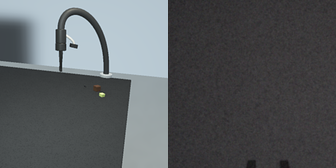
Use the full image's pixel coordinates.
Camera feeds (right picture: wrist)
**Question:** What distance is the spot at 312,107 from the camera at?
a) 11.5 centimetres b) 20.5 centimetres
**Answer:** b) 20.5 centimetres

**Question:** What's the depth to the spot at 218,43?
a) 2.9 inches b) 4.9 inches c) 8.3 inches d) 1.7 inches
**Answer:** c) 8.3 inches

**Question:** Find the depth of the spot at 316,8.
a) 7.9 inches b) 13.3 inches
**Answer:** a) 7.9 inches

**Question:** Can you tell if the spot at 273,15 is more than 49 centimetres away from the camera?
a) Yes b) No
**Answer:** b) No

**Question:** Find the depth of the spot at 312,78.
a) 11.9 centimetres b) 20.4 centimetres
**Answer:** b) 20.4 centimetres

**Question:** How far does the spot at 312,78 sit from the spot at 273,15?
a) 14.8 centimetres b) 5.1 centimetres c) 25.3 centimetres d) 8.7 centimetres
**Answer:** d) 8.7 centimetres

